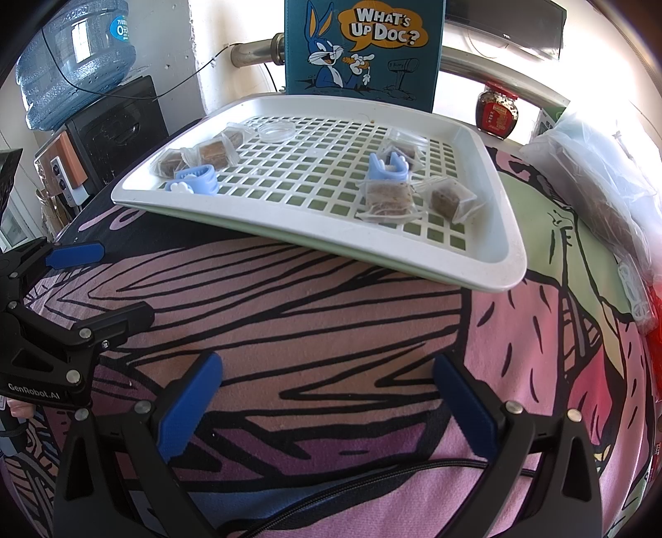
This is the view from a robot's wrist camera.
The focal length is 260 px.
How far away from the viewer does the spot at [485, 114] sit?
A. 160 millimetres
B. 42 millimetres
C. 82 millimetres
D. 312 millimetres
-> D.
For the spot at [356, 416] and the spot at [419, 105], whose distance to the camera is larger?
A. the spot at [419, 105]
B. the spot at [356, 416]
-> A.
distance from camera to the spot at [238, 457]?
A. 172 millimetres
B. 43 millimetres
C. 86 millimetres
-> C.
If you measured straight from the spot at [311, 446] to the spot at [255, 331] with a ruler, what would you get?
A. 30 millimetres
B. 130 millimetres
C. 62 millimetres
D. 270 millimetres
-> C.
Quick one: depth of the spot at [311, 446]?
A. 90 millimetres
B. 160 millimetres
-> A.
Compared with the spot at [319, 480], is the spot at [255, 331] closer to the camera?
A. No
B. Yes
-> A.
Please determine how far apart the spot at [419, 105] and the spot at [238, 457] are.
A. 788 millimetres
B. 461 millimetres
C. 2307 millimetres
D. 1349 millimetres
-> B.
